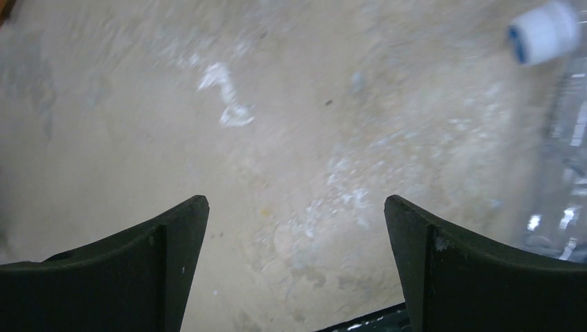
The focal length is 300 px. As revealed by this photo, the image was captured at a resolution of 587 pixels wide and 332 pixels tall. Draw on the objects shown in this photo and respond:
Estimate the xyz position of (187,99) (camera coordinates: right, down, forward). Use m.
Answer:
(-0.106, -0.066, 0.281)

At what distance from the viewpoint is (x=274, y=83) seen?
0.254 metres

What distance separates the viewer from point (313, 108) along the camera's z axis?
25.2 centimetres

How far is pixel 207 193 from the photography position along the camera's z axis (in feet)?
1.032

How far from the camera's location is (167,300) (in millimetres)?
105

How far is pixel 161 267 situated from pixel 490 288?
97 millimetres

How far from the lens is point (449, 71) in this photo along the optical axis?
21.6 centimetres

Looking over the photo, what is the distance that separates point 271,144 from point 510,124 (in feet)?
0.623

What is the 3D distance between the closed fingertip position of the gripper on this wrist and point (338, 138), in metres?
0.120

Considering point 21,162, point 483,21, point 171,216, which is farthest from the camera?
point 21,162

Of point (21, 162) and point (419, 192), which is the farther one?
point (21, 162)

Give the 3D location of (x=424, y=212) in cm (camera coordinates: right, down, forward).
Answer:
(5.0, 1.7, 11.8)

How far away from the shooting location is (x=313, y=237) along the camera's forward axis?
29.9cm

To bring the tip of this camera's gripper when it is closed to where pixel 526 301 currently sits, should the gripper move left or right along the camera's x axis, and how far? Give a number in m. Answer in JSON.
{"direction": "right", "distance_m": 0.046}

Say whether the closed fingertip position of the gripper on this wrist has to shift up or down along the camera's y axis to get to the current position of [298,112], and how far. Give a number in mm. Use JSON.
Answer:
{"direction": "up", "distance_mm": 65}

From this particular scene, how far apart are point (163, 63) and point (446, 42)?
0.784 feet

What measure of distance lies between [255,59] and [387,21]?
0.354ft

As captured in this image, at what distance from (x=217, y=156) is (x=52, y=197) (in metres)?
0.264

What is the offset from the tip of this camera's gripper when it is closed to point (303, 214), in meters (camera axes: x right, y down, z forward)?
(0.006, 0.027, 0.142)

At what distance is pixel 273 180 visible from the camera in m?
0.288

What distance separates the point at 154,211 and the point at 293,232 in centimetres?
16.8

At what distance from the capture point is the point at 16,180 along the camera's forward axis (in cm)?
39.4

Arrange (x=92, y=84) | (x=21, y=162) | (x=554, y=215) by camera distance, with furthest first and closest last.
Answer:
(x=21, y=162)
(x=92, y=84)
(x=554, y=215)

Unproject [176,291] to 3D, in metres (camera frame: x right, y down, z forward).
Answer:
(-0.046, 0.046, 0.112)

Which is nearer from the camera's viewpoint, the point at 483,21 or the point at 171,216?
the point at 171,216

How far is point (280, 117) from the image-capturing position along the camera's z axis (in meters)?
0.263

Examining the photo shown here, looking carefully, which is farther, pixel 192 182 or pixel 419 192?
pixel 192 182
